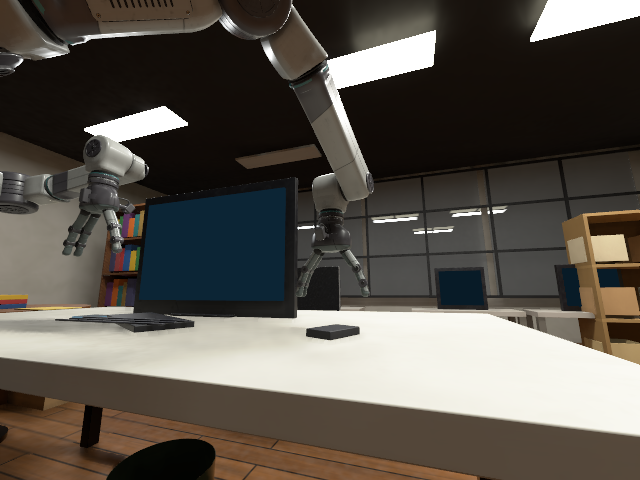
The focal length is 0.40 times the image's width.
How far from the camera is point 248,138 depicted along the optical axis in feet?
13.586

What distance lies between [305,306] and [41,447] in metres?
1.691

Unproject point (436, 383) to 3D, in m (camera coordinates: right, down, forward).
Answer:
(0.124, 0.152, 0.290)

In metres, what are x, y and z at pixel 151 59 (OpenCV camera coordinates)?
(-1.676, -1.796, 2.713)

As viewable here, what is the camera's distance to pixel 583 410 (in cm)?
22.4

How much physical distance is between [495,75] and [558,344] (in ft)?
11.406

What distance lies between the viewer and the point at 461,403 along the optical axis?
239 mm

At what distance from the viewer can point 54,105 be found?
3.375 meters

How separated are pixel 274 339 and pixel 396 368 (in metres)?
0.282

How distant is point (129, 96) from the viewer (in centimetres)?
322.8

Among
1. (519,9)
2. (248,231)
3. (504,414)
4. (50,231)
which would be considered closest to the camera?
(504,414)

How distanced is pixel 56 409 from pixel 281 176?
177.58 inches

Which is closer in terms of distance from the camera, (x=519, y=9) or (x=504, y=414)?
(x=504, y=414)

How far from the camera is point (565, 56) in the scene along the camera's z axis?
2.710 metres

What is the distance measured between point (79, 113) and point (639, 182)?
8.227 metres

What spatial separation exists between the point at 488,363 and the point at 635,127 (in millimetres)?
5870

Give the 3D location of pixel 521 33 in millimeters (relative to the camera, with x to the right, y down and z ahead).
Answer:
(1819, -1865, 2462)

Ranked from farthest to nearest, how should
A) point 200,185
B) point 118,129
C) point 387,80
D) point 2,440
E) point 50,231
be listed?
point 200,185
point 50,231
point 118,129
point 387,80
point 2,440

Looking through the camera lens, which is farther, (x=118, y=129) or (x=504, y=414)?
(x=118, y=129)

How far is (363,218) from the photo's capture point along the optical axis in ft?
18.466

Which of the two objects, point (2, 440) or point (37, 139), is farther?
point (37, 139)

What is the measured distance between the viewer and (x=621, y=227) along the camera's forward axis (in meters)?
2.860

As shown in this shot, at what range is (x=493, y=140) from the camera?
424.4 centimetres
